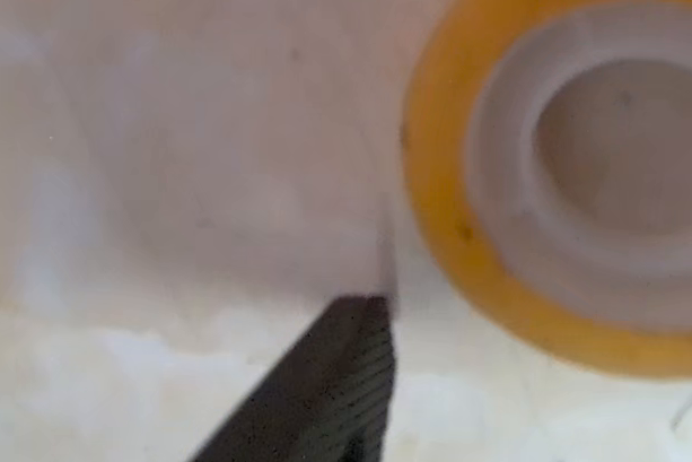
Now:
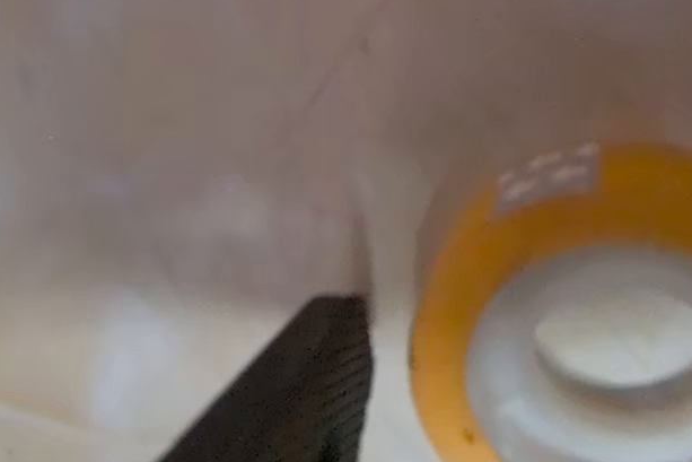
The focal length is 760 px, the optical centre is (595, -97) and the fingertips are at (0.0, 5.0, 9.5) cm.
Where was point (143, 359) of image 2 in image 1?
[72, 235]
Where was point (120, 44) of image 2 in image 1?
out of view
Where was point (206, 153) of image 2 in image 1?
[118, 7]
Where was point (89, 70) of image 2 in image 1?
out of view
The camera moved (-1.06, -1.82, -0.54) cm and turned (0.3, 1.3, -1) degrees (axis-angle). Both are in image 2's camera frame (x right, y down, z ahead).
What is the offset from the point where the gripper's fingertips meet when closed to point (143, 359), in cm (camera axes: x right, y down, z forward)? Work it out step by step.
Same point in image 1: (72, 235)
Lens distortion: small
Corrected for the turn = (72, 235) rotated by (-0.3, -1.3, 1) degrees = (39, 236)
Parallax in y = 236 − 359 = -123 px
Pixels from centre = 236 − (-97) = 333 px
Depth = (focal length × move down − pixels from centre × move ahead) ÷ parallax = (760 × (-1.82) − 333 × (-0.54)) ÷ (-123) = (-1383.2 − (-179.82)) ÷ (-123) = -1203.38 ÷ (-123) = 9.8 cm
Right of the camera ≈ -5.8 cm
Down from the camera ≈ 5.5 cm
From the fingertips = (right, down, depth) − fingertips = (-5.8, 5.5, 9.8) − (0.0, 5.0, 9.5) = (-5.8, 0.5, 0.3) cm
Between the fingers? no
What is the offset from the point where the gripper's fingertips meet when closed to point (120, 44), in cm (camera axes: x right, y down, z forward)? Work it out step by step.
Same point in image 1: out of view, so can't triangulate
Depth ≈ 9.1 cm
Right of the camera = (x − centre x) × depth ÷ focal length = (120 − 595) × 9.1 ÷ 760 = -5.7 cm
Down from the camera = (y − centre y) × depth ÷ focal length = (44 − (-97)) × 9.1 ÷ 760 = 1.7 cm
From the fingertips = (right, down, depth) − fingertips = (-5.7, 1.7, 9.1) − (0.0, 5.0, 9.5) = (-5.7, -3.3, -0.4) cm
Between the fingers? no
